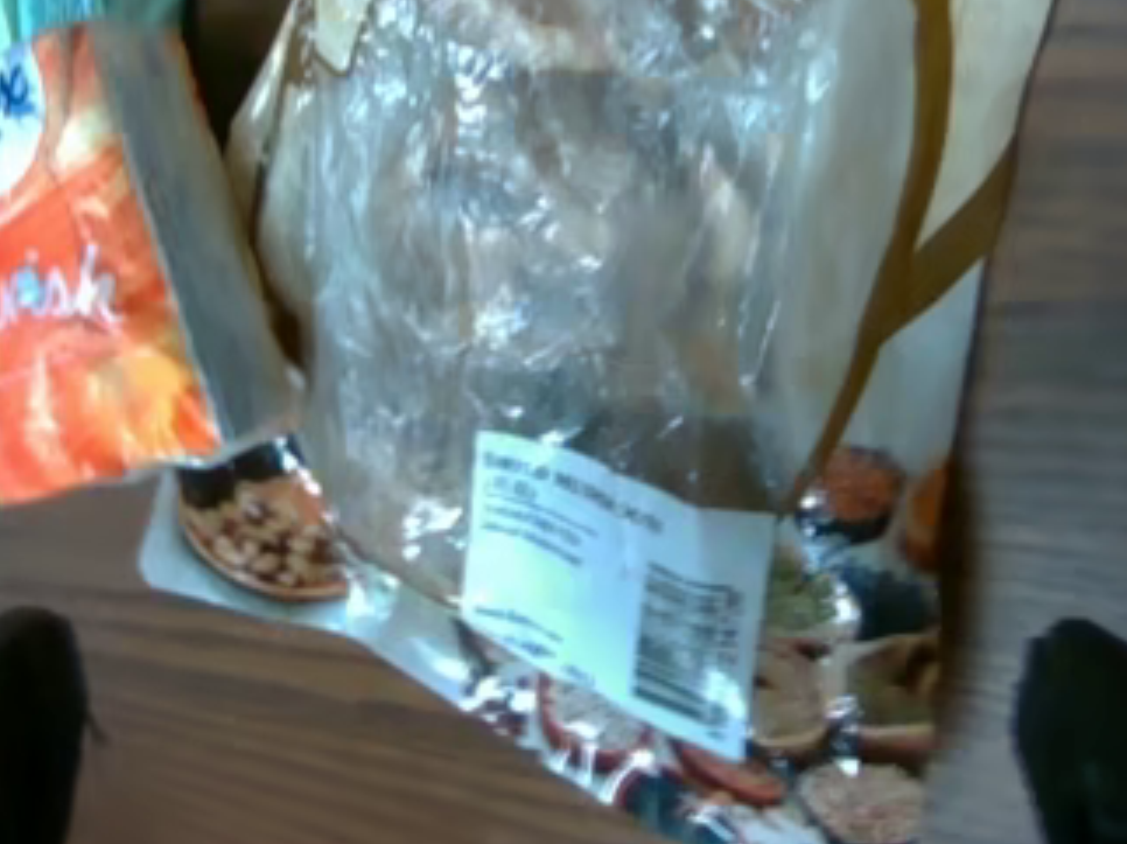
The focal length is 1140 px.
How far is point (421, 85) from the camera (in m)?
0.16
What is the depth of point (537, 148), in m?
0.15
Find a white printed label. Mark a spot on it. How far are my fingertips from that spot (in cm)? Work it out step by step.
Where the fingertips would meet: at (558, 671), depth ≈ 9.5 cm
White printed label: at (614, 576), depth ≈ 16.7 cm
Forward = object depth − fingertip depth = 16.7 − 9.5 = 7.2 cm
Right of the fingertips ≈ 0.8 cm
Down from the fingertips ≈ 1.3 cm
Total distance = √(forward² + right² + down²) = √(7.2² + 0.8² + 1.3²) = 7.4 cm
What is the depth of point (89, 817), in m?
0.36
